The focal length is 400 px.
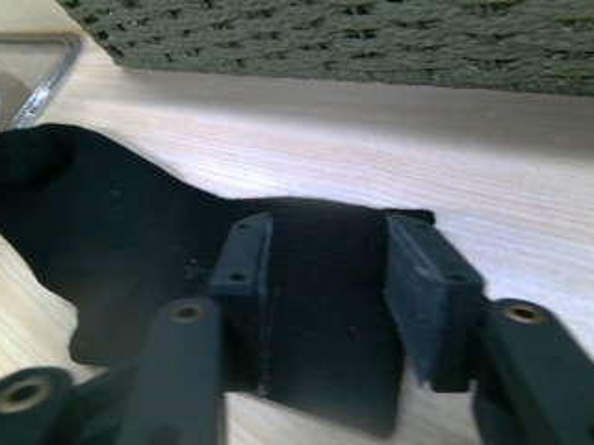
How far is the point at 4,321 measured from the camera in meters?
0.204

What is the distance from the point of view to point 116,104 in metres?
0.255

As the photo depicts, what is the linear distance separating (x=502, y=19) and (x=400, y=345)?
4.14 inches

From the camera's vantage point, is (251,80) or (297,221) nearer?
(297,221)

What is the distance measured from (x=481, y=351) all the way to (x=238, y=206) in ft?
0.396

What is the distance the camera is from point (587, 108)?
135 millimetres

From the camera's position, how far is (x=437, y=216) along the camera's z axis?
0.459 ft

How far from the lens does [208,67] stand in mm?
224

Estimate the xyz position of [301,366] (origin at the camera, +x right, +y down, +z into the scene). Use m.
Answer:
(0.001, 0.040, 0.112)

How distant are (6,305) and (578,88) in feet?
0.897

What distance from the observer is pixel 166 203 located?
0.188 meters

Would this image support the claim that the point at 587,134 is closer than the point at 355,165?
Yes

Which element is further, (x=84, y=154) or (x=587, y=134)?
(x=84, y=154)

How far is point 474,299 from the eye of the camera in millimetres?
70

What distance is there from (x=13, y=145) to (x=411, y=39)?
0.222 metres

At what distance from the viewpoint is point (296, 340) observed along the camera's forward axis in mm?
118

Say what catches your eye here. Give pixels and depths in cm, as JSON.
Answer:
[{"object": "sock", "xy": [116, 241], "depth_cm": 18.8}]

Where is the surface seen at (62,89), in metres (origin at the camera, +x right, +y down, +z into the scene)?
(-0.173, -0.098, 0.294)
